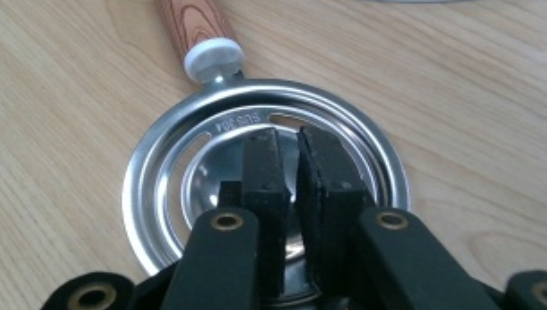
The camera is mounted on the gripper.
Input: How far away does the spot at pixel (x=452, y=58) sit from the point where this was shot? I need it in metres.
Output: 0.131 m or so.
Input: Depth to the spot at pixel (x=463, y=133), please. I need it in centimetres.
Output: It's about 11.6 cm away.
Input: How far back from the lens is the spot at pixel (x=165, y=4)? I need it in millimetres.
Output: That's 146 mm.
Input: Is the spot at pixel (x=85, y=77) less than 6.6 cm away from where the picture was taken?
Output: no
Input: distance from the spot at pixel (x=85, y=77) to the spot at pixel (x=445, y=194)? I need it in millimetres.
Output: My estimate is 135 mm.
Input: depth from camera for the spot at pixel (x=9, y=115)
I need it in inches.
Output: Close to 5.8 in.
